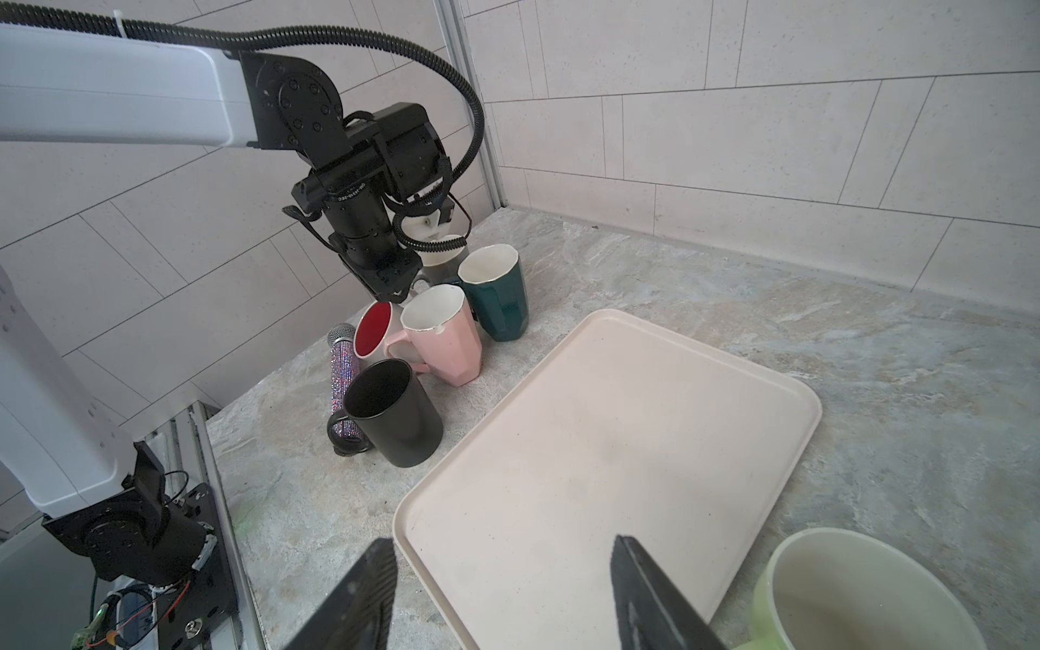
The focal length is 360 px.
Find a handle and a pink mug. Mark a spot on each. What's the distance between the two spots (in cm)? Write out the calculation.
Handle: at (398, 335), depth ≈ 45.2 cm
Pink mug: at (453, 362), depth ≈ 46.4 cm
Difference in the image plane ≈ 7.3 cm
Depth difference = 46.4 - 45.2 = 1.2 cm
Distance = sqrt(difference in the image plane^2 + depth difference^2) = sqrt(7.3^2 + 1.2^2) = 7.4 cm
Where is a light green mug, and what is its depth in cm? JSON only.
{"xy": [875, 594], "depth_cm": 20.7}
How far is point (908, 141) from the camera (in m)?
0.375
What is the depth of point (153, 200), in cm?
52.7
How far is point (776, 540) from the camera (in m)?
0.297
